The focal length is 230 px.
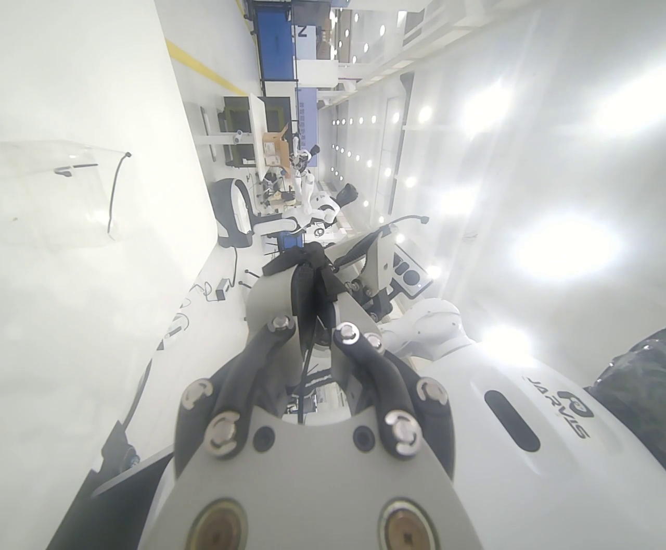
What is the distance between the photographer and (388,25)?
4710 mm

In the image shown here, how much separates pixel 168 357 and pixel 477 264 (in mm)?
4559

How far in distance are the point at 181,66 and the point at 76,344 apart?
104.14 inches

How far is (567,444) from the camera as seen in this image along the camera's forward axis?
248 mm

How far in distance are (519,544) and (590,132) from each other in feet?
13.797

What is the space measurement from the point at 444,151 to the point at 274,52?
3.771 m

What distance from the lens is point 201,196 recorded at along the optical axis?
0.565 meters

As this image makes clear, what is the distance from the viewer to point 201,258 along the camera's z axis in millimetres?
538

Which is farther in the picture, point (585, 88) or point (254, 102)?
point (585, 88)

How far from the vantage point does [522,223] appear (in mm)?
3366

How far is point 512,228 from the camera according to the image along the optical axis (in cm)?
349.2

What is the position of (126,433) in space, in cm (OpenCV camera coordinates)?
(-91.0, 75.0, 109.1)

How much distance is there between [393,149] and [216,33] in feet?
13.773

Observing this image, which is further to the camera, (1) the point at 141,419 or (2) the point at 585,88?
(2) the point at 585,88

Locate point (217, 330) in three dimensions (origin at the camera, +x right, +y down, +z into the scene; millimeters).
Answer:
(-1001, 563, 2262)

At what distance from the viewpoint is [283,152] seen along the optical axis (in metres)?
2.103

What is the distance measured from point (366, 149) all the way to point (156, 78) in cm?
686.0

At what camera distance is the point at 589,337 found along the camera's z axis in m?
2.825

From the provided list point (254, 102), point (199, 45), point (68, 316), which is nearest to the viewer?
point (68, 316)

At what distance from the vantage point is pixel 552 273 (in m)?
3.104

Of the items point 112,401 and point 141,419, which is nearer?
point 112,401

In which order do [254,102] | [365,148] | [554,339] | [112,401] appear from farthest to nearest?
[365,148] → [554,339] → [254,102] → [112,401]

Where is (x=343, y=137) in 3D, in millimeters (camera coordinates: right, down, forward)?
(625, -3709, 6364)
